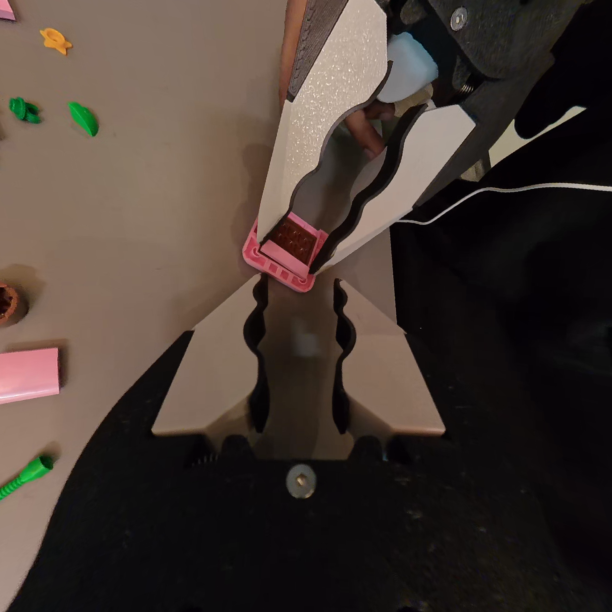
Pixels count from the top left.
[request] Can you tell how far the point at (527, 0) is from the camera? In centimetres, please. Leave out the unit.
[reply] 9.1
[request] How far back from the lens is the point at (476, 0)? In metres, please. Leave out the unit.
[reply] 0.089
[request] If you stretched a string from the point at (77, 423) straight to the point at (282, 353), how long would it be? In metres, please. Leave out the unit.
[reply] 0.093
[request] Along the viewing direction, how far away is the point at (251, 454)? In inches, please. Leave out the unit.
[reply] 2.3
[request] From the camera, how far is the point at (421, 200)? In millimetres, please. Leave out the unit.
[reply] 129
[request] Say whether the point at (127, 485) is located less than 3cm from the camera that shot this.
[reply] nope
